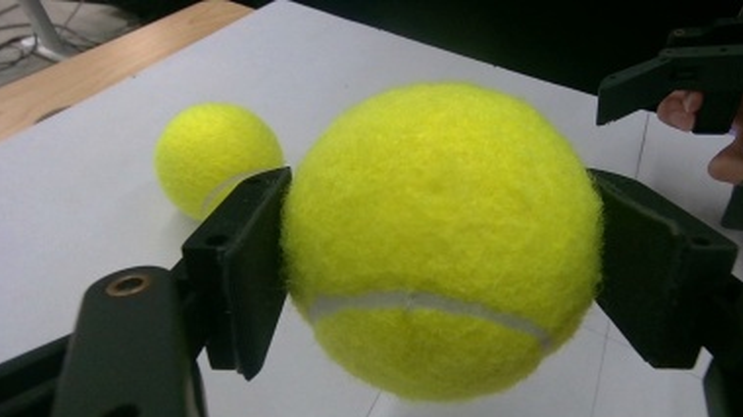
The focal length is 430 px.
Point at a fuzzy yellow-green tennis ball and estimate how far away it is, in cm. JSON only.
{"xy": [218, 147], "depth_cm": 20.7}
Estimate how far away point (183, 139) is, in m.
0.207
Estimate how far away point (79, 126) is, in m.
0.299
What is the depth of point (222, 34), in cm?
40.6
